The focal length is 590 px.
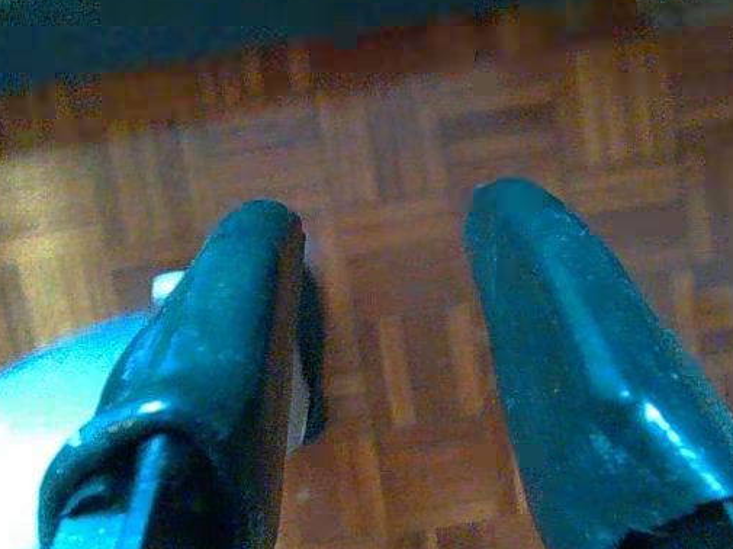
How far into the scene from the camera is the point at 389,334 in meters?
0.666

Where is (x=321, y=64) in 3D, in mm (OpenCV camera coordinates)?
(-49, -227, 637)

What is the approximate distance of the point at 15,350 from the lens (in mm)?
688

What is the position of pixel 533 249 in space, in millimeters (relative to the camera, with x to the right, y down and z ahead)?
(20, -3, 70)

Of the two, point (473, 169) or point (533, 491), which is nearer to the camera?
point (533, 491)

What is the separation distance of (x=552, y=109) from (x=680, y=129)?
5.62 inches

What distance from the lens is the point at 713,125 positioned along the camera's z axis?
631mm

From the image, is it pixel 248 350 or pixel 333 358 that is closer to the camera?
pixel 248 350

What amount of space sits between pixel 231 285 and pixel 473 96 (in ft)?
2.019

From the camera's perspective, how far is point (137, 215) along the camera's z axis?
66.8 cm

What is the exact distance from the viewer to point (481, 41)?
2.057 feet

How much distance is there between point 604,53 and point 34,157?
2.102 feet

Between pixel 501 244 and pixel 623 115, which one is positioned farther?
pixel 623 115

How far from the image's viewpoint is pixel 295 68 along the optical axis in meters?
0.640

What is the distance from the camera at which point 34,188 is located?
67.1 centimetres

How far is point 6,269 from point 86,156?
0.162 metres

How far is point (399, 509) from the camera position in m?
0.687

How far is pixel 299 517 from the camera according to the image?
69.4 cm

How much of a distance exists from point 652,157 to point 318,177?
1.210 feet

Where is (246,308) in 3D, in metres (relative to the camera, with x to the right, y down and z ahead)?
(-0.013, 0.004, 0.064)

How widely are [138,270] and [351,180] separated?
0.864 ft
